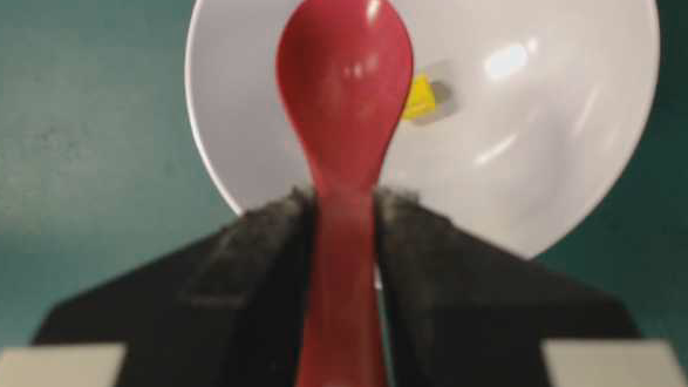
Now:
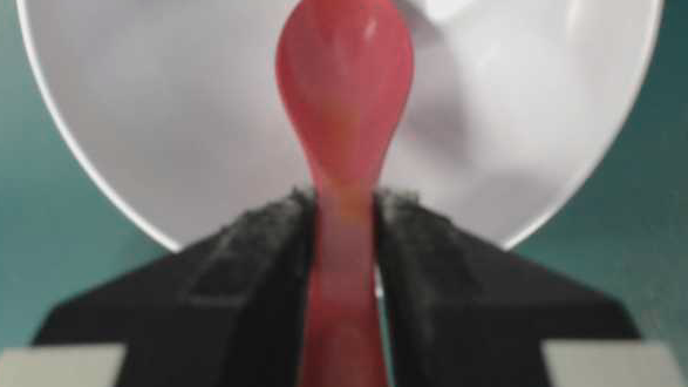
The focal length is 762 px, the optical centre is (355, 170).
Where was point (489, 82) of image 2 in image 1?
[526, 155]
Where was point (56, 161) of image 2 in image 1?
[151, 210]
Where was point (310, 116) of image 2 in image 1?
moved
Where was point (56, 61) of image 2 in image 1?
[202, 80]
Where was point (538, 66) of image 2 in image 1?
[567, 139]
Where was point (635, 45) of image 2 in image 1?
[641, 105]
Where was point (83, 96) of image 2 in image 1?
[214, 110]
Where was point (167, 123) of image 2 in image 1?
[269, 148]
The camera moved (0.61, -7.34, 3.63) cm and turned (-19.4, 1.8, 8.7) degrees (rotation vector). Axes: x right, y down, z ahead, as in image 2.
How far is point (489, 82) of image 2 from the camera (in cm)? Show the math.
Same point in image 1: (526, 155)
Lens distortion: small
Without the rotation = (526, 155) rotated by (19.4, -1.8, -8.7) degrees = (487, -140)
Shift in y = -140 − 82 = -222 px
Pixels from centre = -140 − 170 = -310 px
Depth = (focal length × move down − pixels from centre × move ahead) / shift = (762 × (-7.34) − (-310) × 3.63) / (-222) = (-5593.08 − (-1125.3)) / (-222) = -4467.78 / (-222) = 20.1 cm
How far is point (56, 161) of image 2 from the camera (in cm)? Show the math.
Same point in image 1: (151, 210)
Lens distortion: small
Without the rotation = (151, 210) rotated by (19.4, -1.8, -8.7) degrees = (106, -19)
Shift in y = -19 − 161 = -180 px
Pixels from centre = -19 − 170 = -189 px
Depth = (focal length × move down − pixels from centre × move ahead) / shift = (762 × (-7.34) − (-189) × 3.63) / (-180) = (-5593.08 − (-686.07)) / (-180) = -4907.01 / (-180) = 27.3 cm
